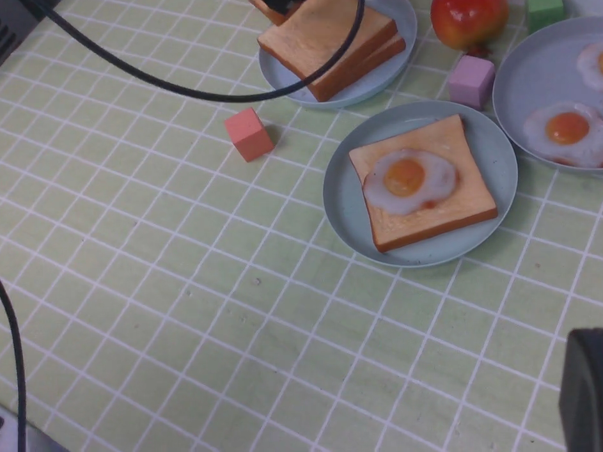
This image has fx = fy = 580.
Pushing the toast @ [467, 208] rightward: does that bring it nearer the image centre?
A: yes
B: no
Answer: B
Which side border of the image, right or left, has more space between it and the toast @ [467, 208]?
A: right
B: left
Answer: B
